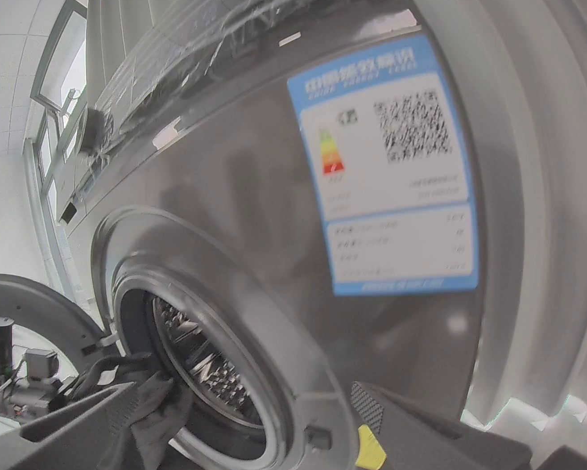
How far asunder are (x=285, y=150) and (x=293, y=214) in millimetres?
32

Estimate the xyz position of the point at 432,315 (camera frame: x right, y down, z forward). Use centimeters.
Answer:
(6.6, 3.5, 9.8)

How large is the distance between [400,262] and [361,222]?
0.025 metres

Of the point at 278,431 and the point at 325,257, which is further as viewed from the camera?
the point at 278,431

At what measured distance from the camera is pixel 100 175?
19.6 centimetres

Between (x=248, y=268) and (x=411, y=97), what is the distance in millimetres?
120

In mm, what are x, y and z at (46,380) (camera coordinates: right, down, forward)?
(-258, 149, 126)

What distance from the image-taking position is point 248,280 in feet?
0.477

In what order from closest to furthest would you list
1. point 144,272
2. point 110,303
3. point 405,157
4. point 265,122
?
point 405,157 → point 265,122 → point 144,272 → point 110,303

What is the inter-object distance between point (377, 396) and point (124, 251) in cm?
28.0

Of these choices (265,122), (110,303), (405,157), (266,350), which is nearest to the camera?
(405,157)

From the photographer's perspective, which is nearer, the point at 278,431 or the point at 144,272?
the point at 278,431

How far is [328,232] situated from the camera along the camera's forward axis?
113 millimetres

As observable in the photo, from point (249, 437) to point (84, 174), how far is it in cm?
45.2

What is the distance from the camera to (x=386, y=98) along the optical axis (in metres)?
0.091

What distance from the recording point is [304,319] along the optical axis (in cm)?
12.8

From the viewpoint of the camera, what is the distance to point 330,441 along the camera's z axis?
0.143 meters

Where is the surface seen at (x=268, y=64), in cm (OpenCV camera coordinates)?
(-0.9, -8.7, 10.6)

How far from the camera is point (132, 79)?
5.84 inches

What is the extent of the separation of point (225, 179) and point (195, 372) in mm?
425

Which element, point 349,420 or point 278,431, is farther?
point 278,431

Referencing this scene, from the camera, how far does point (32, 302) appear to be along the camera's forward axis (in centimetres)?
21.5

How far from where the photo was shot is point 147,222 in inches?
7.28
